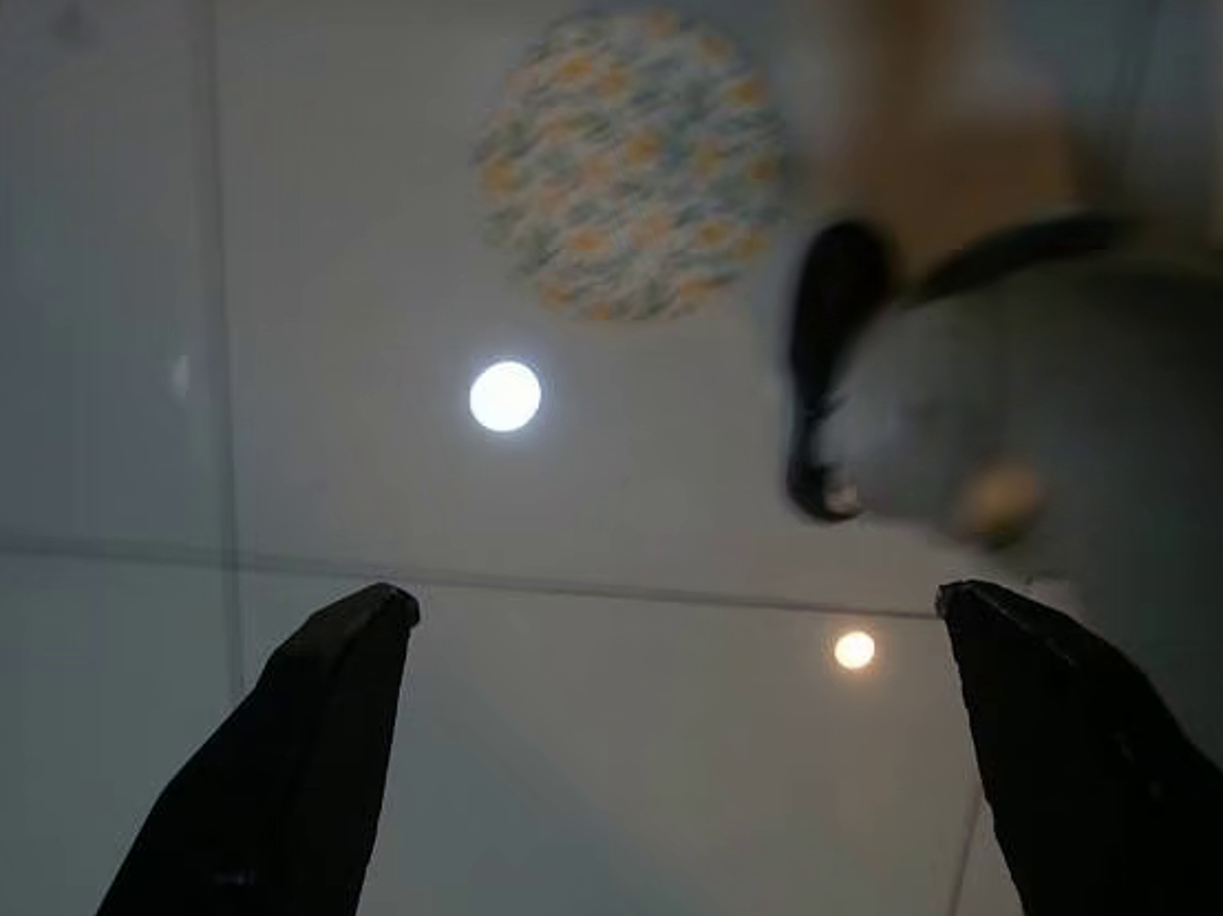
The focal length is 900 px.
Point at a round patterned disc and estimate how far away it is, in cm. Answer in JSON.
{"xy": [632, 166], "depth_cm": 59.1}
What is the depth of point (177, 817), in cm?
7.0
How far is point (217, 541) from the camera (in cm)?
67.2
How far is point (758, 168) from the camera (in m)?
0.59
